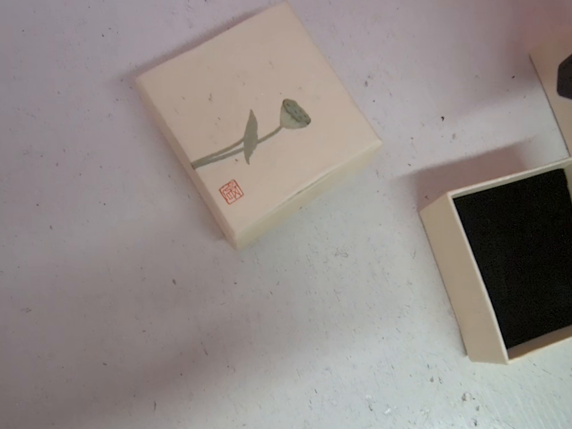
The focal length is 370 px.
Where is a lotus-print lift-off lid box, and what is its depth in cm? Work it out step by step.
Position in the image: (266, 128)
Endpoints: (184, 165), (334, 73)
Apparent span = sqrt((334 - 184)^2 + (165 - 73)^2) = 176 px
Physical span ≈ 8.7 cm
Depth = focal length * physical span / apparent span = 370 * 8.7 / 176 = 18.3 cm
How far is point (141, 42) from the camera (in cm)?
21.5
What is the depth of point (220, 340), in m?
0.193
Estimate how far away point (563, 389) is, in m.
0.214
